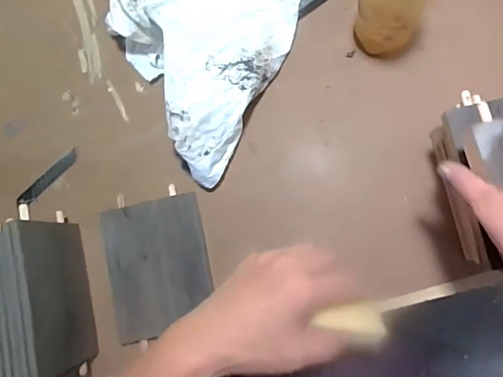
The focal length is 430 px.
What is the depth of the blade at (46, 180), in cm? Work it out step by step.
Endpoints: (17, 206), (77, 152)
Real size ≈ 10.0 cm
Apparent size = √((77 - 17)² + (206 - 152)²) = 81 px
Depth = focal length · real size / apparent size = 430 · 10.0 / 81 = 53.1 cm
